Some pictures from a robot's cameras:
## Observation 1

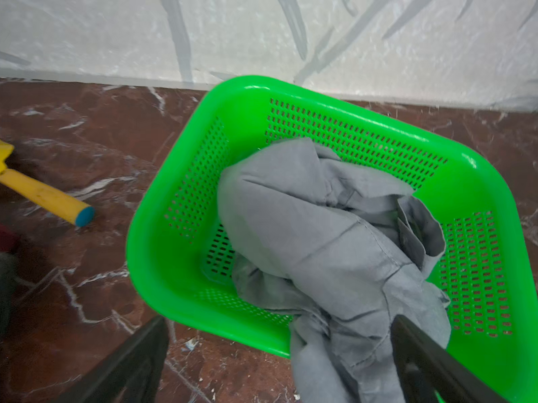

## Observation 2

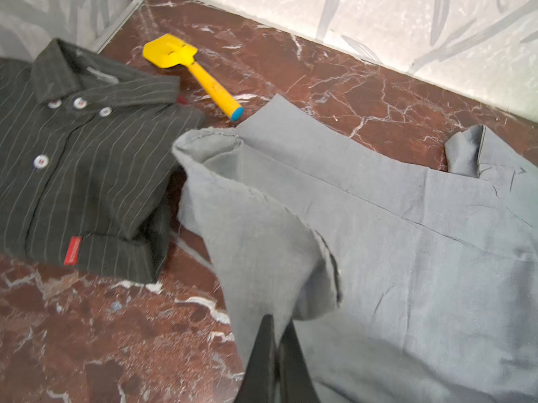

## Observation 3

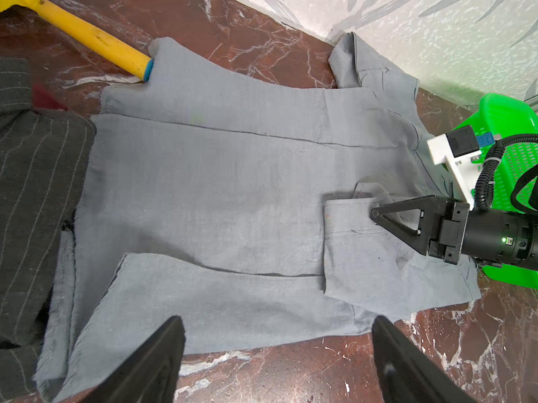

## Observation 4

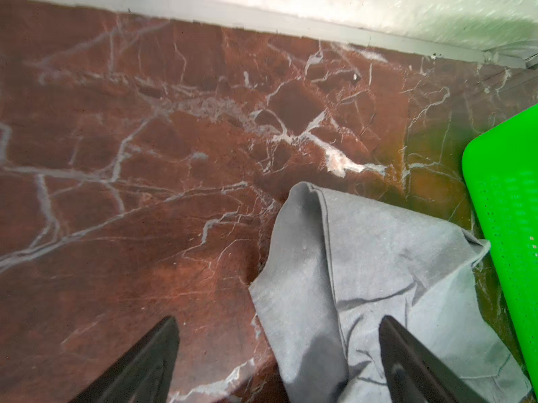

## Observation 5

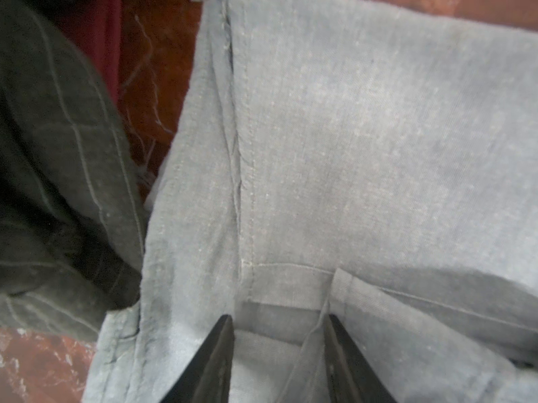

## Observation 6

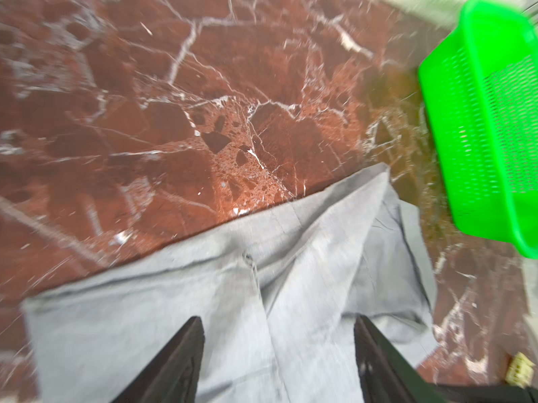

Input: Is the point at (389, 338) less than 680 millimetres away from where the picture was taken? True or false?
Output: True
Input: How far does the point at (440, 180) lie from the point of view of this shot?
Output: I'd estimate 396 millimetres.
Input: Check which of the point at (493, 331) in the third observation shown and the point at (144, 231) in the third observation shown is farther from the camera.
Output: the point at (493, 331) in the third observation shown
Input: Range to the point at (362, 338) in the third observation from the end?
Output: 142 millimetres.
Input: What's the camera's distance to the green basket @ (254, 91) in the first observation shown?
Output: The camera is 284 millimetres from the green basket @ (254, 91) in the first observation shown.
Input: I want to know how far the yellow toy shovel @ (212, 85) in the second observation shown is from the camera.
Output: Around 344 millimetres.
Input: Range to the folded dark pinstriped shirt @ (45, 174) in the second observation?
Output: It's about 236 millimetres away.
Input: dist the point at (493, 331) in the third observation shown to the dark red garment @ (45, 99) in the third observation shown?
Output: Estimated: 751 millimetres.
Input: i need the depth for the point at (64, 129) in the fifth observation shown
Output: About 71 millimetres.
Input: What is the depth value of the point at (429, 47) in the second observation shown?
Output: Its depth is about 420 millimetres.
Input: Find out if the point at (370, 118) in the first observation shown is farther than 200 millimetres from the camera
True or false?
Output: True
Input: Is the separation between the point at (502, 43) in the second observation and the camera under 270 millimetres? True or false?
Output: False
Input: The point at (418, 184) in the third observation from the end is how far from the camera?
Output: Roughly 210 millimetres.
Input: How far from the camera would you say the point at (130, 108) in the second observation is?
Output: Roughly 273 millimetres from the viewpoint.
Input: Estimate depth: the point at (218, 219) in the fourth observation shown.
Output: 146 millimetres or so.
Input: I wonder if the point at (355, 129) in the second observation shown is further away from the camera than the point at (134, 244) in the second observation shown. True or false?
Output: True
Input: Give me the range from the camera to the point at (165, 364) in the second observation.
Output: I'd say 244 millimetres.
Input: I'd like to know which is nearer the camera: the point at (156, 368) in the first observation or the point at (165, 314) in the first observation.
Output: Pretty sure it's the point at (156, 368) in the first observation.
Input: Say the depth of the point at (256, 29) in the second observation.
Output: That's 435 millimetres.
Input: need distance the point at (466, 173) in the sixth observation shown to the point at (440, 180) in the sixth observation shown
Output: I get 51 millimetres.
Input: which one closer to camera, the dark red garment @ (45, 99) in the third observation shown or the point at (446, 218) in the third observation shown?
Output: That's the dark red garment @ (45, 99) in the third observation shown.
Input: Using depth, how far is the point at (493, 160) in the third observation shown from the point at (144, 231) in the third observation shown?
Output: Around 386 millimetres, point to point.
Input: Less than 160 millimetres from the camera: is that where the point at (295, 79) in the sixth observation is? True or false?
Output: False
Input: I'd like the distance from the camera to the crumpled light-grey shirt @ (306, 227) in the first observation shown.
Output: That's 186 millimetres.
